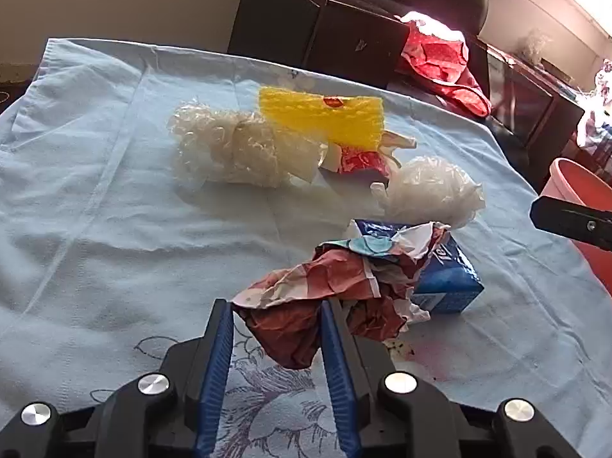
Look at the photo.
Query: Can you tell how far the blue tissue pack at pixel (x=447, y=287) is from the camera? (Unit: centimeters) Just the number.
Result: 19.7
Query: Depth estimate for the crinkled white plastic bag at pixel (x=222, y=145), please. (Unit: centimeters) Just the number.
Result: 23.3
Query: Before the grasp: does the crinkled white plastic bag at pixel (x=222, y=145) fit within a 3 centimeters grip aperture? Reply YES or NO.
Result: NO
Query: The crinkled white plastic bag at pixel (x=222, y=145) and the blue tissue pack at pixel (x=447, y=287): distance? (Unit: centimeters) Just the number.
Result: 15.2
